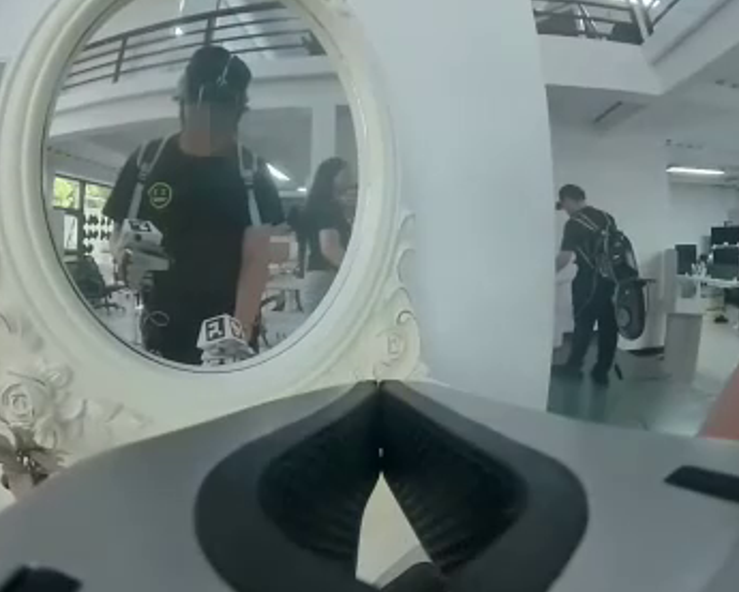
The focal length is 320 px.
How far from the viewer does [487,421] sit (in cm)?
8.3

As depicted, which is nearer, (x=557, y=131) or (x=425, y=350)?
(x=425, y=350)

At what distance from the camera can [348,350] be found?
20.56 inches

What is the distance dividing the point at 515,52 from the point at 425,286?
735 millimetres

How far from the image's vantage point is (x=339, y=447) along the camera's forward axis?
0.090m

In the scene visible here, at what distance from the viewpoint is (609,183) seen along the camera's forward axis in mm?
3230

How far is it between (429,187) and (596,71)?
2612mm

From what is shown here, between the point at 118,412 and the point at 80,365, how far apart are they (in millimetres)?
70

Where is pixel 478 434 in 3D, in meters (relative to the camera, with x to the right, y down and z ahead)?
(0.026, 0.034, 0.076)

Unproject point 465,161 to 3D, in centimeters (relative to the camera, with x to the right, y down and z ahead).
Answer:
(25.3, -34.1, 76.7)

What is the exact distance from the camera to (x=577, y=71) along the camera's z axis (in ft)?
6.460

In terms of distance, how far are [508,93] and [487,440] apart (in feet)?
3.156

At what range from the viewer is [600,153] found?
3146 mm

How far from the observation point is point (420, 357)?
638 millimetres

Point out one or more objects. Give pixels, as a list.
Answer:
- oval mirror [202,168]

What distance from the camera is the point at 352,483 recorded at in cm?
9.9

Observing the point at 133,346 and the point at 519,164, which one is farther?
the point at 519,164

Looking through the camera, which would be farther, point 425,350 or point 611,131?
point 611,131
